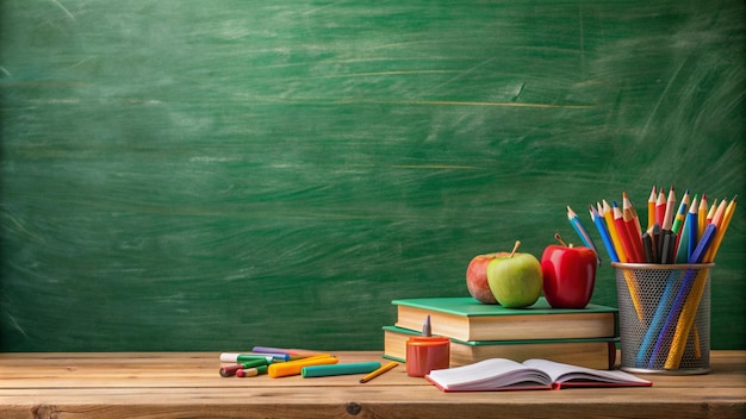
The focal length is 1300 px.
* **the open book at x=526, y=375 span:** 0.21 m
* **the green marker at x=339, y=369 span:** 0.08 m
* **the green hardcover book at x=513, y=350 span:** 0.24 m
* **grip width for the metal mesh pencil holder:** 0.09 m
